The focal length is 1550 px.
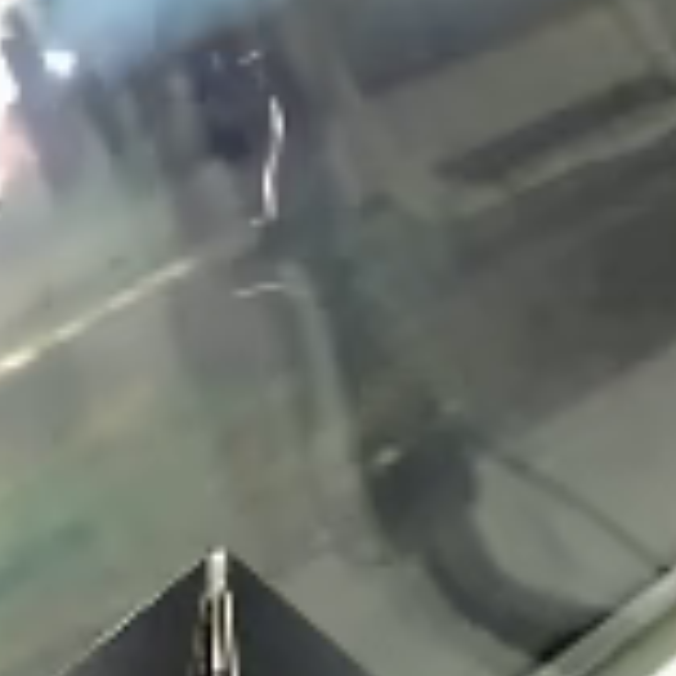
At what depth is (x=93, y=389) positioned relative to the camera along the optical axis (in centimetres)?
53.1

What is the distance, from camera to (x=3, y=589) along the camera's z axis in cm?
50.5

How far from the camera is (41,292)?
522 millimetres

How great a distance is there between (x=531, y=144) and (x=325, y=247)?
12.1cm

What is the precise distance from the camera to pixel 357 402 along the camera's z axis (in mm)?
601

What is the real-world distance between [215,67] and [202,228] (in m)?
0.061

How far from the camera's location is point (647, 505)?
69.8cm

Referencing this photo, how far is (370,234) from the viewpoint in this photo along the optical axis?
611 mm

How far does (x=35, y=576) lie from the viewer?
0.512 metres

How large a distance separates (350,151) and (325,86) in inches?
1.05

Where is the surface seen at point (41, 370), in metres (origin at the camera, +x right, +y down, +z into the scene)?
(-0.100, 0.011, 0.520)

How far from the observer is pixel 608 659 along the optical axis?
67.5cm

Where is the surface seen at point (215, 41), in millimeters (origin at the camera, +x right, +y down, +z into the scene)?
(-45, -110, 574)

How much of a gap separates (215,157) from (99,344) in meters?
0.086

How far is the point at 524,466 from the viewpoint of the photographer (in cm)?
65.3

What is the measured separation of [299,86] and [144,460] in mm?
159

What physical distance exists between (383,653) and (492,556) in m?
0.067

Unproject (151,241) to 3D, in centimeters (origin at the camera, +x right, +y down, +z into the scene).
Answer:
(-6.7, -3.5, 55.0)
